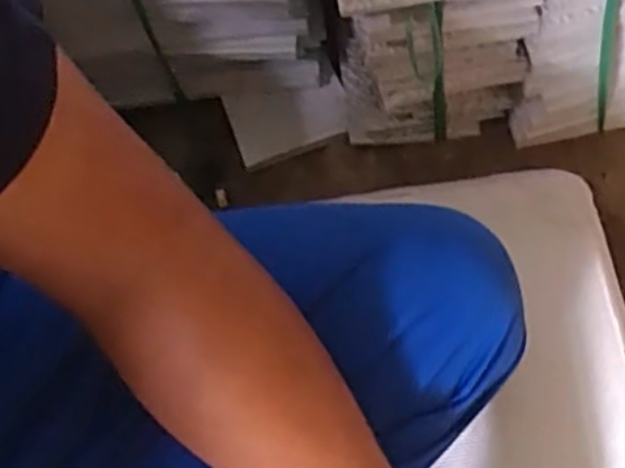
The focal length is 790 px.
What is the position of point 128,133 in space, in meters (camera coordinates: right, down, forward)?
(-0.085, -0.048, 0.393)

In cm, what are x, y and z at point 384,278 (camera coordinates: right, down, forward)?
(4.5, 2.7, 47.6)

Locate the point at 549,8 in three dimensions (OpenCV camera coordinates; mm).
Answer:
(193, -183, 620)

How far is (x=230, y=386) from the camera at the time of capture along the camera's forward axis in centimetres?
41.3

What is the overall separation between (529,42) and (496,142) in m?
0.130

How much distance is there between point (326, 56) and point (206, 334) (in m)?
0.473

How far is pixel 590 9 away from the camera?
621mm

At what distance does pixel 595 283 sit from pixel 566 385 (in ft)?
0.278

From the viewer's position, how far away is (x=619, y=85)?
2.388 ft

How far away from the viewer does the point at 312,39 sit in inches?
30.52

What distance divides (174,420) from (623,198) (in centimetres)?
50.8

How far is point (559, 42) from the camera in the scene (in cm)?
65.4

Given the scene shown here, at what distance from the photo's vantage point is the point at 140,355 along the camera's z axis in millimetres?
413

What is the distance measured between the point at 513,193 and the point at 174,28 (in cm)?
33.1

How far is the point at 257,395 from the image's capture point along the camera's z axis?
16.41 inches

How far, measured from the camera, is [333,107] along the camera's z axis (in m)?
0.805

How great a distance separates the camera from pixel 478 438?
2.031ft
